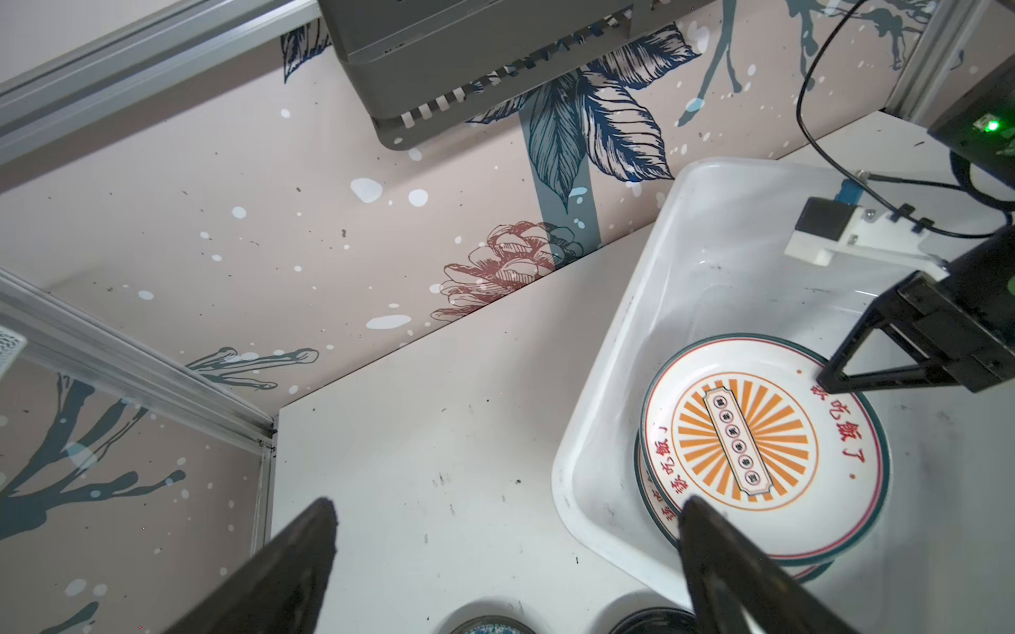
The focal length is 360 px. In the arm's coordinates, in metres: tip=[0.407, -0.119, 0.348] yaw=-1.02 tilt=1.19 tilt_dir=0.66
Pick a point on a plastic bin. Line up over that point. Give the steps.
Plastic bin: pixel (925, 575)
Spot straight below the gripper: (593, 599)
Offset right in the image: about 0.270 m
Offset up in the image: about 0.006 m
Image right, in the arm's axes = (cos(yaw), sin(yaw)) = (cos(-1.02), sin(-1.02)) = (0.523, -0.852)
Image up, in the arm's axes = (-sin(yaw), cos(yaw)) = (0.852, 0.523)
Move = offset right * image right + offset up * image up = 0.270 * (0.523, -0.852) + 0.006 * (0.852, 0.523) = (0.146, -0.227) m
Goal = tip + move = (0.407, -0.119) + (0.146, -0.227) = (0.553, -0.346) m
Length of the move = sqrt(0.146^2 + (-0.227)^2) = 0.270 m
Already lined up (within 0.02 m)? 0.270 >= 0.02, so no
